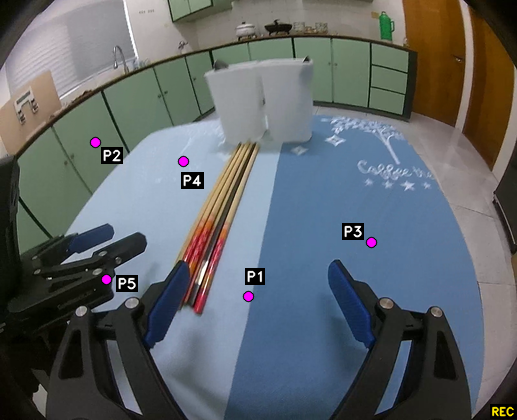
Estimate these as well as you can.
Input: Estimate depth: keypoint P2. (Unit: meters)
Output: 0.935 m
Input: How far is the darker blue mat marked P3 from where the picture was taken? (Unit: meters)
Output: 0.152 m
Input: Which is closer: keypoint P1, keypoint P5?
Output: keypoint P5
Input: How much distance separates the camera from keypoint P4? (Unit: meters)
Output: 0.291 m
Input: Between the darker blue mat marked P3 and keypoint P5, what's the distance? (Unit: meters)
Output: 0.200 m
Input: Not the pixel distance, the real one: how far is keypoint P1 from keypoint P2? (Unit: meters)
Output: 1.449 m
